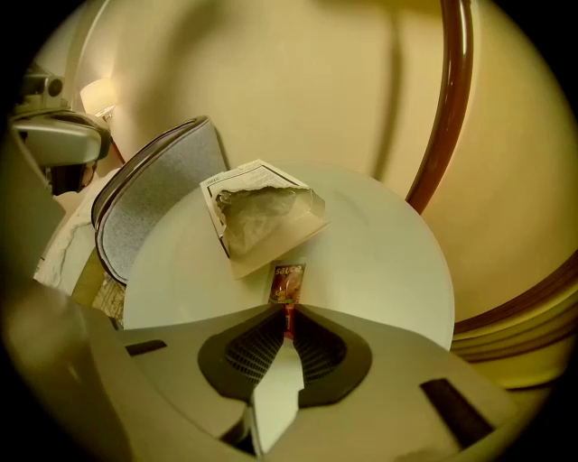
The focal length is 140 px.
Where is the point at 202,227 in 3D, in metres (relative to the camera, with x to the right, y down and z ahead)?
(-0.141, -0.009, 0.196)

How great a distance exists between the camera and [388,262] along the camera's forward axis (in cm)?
13.9

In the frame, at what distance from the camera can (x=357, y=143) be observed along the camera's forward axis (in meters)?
0.46

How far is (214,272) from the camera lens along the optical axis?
148 mm

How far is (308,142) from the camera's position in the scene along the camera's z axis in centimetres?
50.5

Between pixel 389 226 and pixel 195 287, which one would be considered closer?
pixel 195 287

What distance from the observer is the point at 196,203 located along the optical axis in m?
0.24

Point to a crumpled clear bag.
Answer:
(263, 212)

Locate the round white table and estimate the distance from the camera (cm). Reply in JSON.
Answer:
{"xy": [379, 263], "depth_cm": 14.0}

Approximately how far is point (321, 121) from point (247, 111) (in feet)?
1.02

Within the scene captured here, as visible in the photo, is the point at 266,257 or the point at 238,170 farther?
the point at 238,170

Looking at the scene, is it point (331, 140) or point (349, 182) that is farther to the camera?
point (331, 140)

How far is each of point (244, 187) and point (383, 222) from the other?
0.693ft

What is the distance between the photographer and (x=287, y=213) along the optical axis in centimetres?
18.6

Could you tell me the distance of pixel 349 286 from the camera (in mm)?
128

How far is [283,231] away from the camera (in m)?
0.17

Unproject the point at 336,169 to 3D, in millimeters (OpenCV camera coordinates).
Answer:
(100, -141, 273)

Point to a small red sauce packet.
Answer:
(287,282)

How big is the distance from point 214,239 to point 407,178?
2.515 feet

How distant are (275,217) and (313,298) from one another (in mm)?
111
